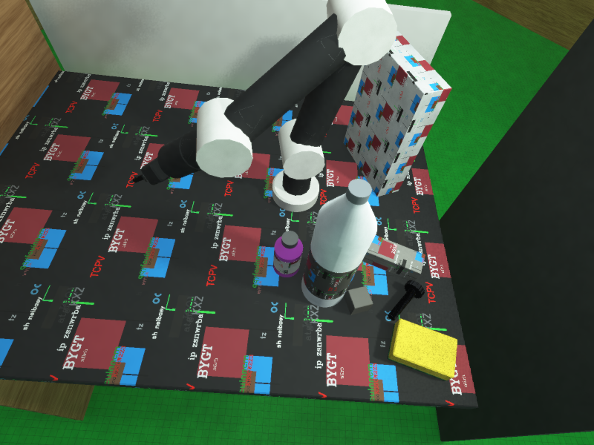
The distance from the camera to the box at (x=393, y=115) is 696 millimetres.
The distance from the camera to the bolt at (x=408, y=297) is 679 millimetres.
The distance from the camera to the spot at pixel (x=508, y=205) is 1075 millimetres.
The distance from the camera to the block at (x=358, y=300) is 655 millimetres.
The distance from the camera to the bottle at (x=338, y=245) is 486 millimetres.
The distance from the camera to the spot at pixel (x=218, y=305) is 664 millimetres.
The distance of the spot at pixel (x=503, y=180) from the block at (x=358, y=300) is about 756 millimetres.
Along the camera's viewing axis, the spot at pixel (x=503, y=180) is 1111 millimetres out.
